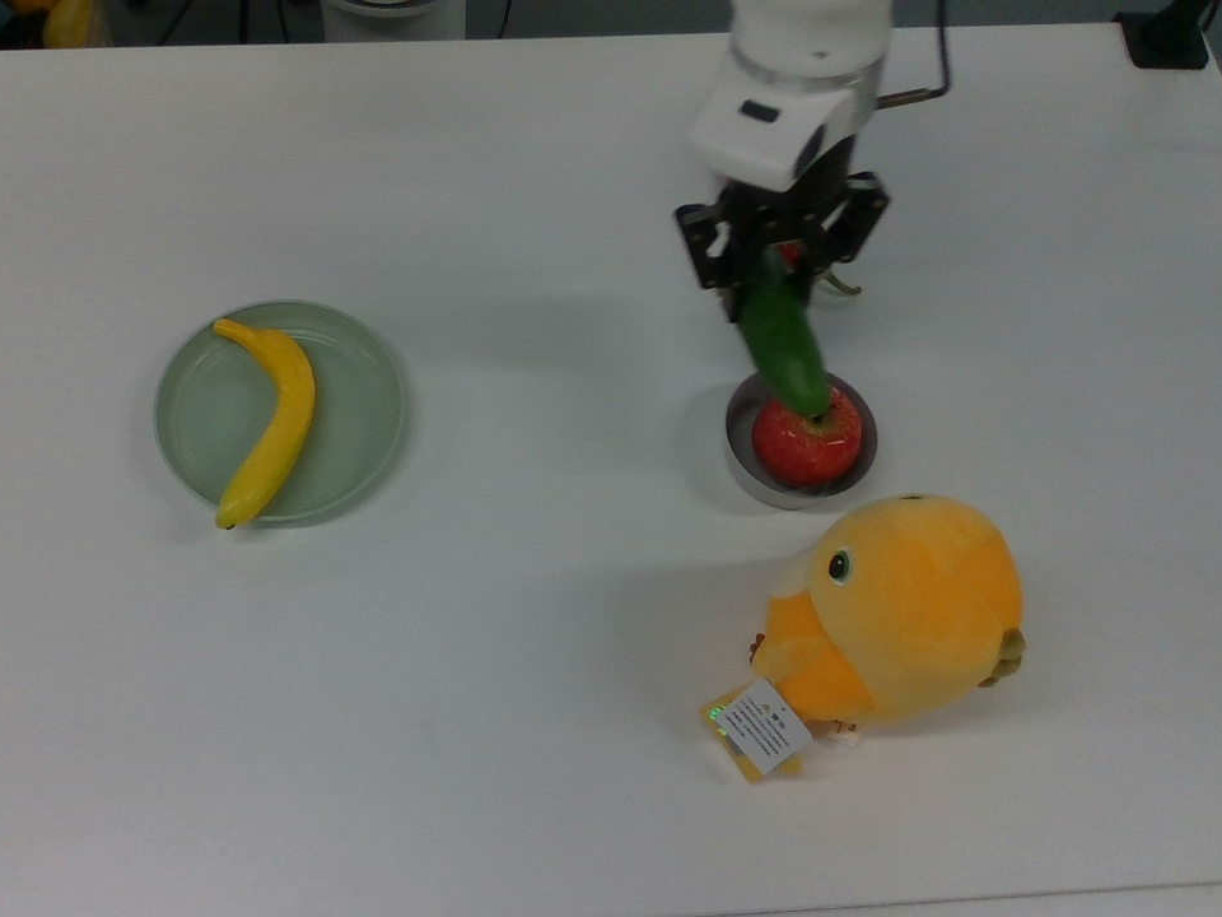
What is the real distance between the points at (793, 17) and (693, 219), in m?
0.165
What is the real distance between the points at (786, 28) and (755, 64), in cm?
2.9
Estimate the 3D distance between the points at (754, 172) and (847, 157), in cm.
9.8
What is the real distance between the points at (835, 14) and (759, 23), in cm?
4.3
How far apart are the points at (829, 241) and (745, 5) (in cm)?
21.3
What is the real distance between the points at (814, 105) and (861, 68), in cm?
3.2
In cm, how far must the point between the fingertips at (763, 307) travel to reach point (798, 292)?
2.9
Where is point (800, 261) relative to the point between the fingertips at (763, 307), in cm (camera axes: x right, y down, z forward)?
1.9, -2.9, -2.7
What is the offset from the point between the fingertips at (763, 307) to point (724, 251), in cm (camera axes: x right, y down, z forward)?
-3.7, -3.3, -4.1
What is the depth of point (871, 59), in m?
0.622
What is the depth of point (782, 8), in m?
0.599
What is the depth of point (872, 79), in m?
0.636
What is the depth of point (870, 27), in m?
0.607
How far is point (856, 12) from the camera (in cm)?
59.3
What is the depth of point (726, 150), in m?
0.630
